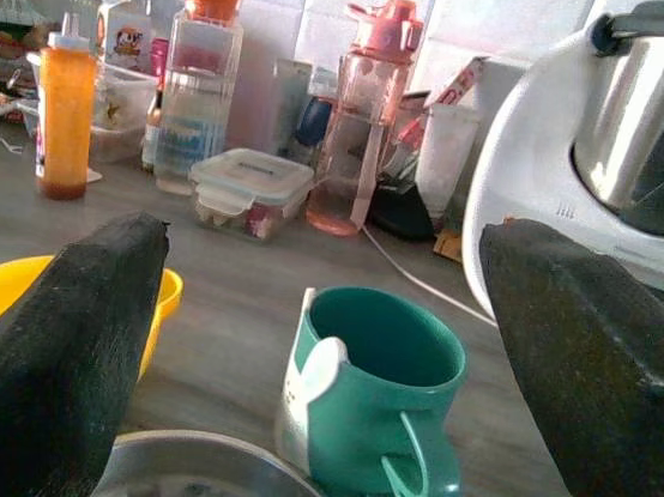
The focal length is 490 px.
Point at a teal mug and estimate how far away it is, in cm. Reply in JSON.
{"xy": [350, 419], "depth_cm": 20.7}
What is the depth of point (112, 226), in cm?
8.7
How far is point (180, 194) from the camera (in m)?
0.58
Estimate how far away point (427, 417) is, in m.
0.20
